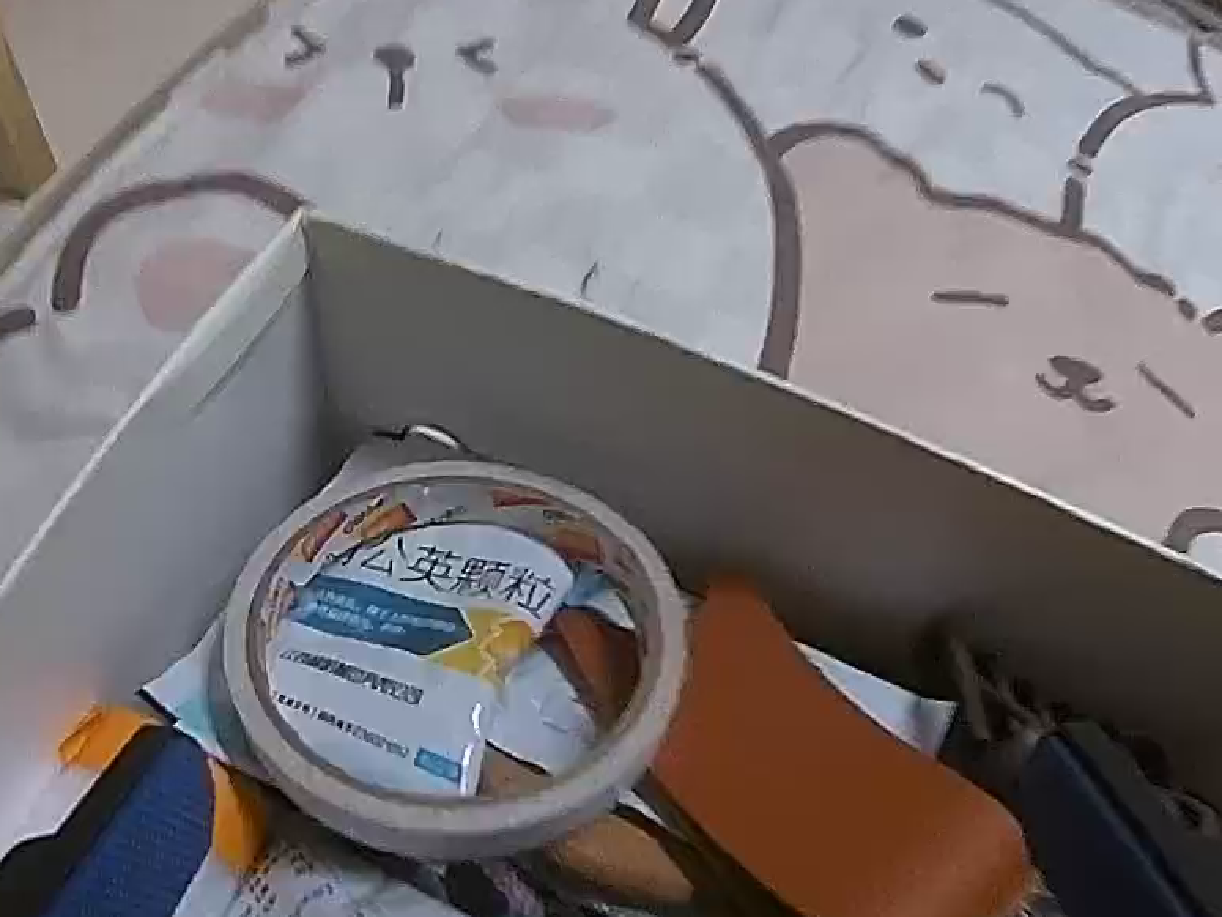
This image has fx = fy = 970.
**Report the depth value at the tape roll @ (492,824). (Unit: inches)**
It's about 6.2 inches away.

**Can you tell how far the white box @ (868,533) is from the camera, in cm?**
I'd estimate 20.2 centimeters.

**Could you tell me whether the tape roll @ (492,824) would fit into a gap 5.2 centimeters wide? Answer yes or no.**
no

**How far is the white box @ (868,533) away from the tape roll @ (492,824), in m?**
roughly 0.100 meters

